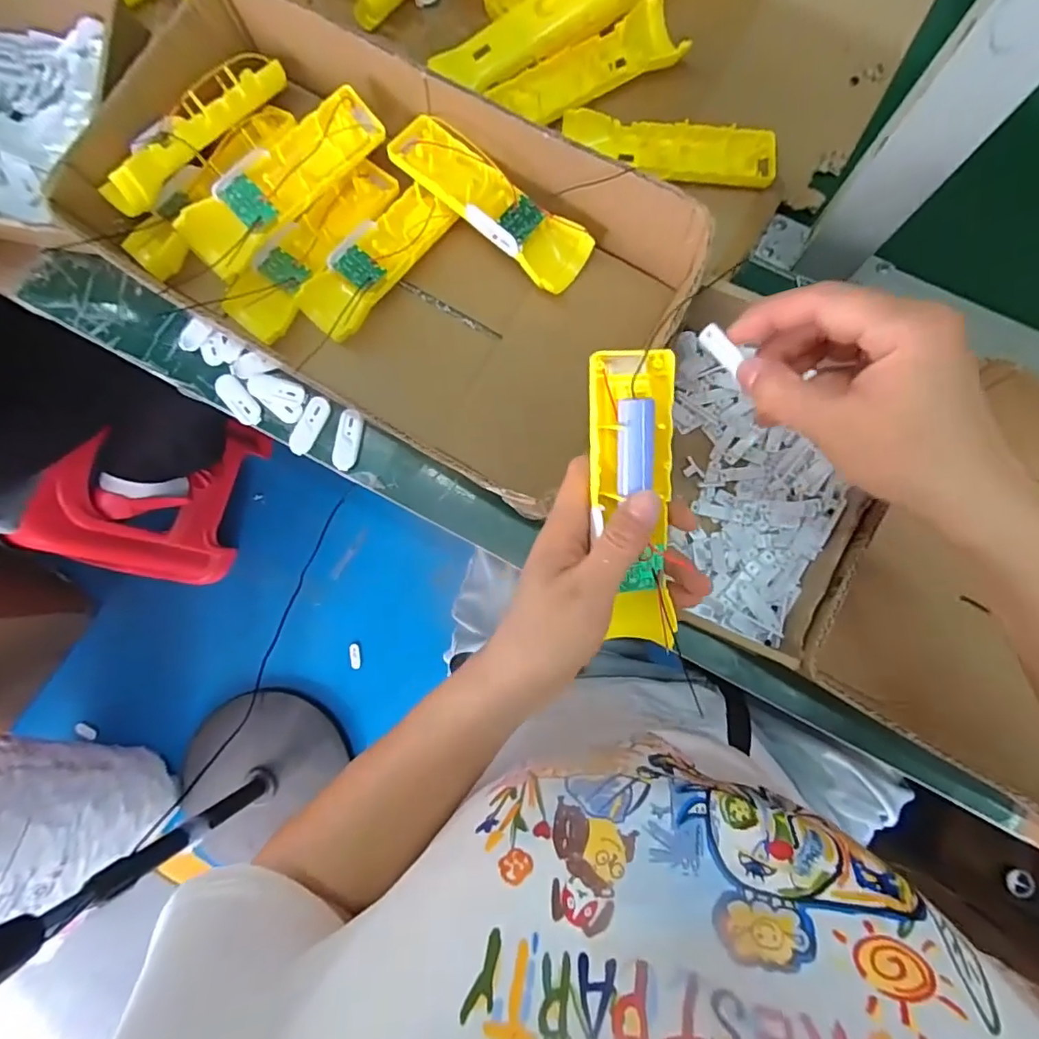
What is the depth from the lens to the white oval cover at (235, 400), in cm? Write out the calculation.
Edge pixels: (218, 377), (257, 426)
Real size across the line of sight ≈ 5.2 cm
Size in the image = √((257 − 218)² + (426 − 377)²) = 63 px
Focal length ≈ 540 px
Distance from the camera = focal length × real size / size in the image = 540 × 5.2 / 63 = 44.6 cm
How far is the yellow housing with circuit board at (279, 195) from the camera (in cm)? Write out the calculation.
Edge pixels: (194, 254), (363, 100)
Real size across the line of sight ≈ 17.2 cm
Size in the image = √((363 − 194)² + (254 − 100)²) = 229 px
Distance from the camera = focal length × real size / size in the image = 540 × 17.2 / 229 = 40.6 cm
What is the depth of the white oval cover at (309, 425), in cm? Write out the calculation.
Edge pixels: (325, 398), (294, 453)
Real size across the line of sight ≈ 5.3 cm
Size in the image = √((325 − 294)² + (453 − 398)²) = 63 px
Distance from the camera = focal length × real size / size in the image = 540 × 5.3 / 63 = 45.4 cm
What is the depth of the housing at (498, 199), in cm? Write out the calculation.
Edge pixels: (406, 126), (579, 274)
Real size across the line of sight ≈ 17.0 cm
Size in the image = √((579 − 406)² + (274 − 126)²) = 228 px
Distance from the camera = focal length × real size / size in the image = 540 × 17.0 / 228 = 40.3 cm
